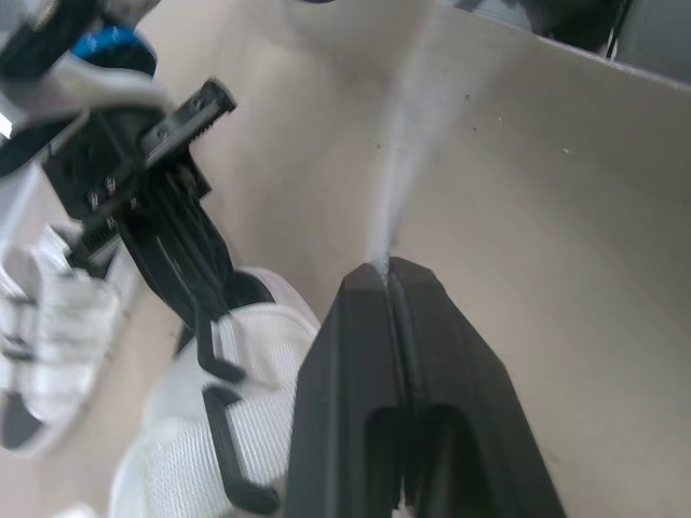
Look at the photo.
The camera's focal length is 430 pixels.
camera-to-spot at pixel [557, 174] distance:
5 inches
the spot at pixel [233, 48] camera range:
12 inches
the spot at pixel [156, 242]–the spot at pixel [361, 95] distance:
4 inches
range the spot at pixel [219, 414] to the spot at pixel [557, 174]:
5 inches
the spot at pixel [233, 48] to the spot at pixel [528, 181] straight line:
10 inches
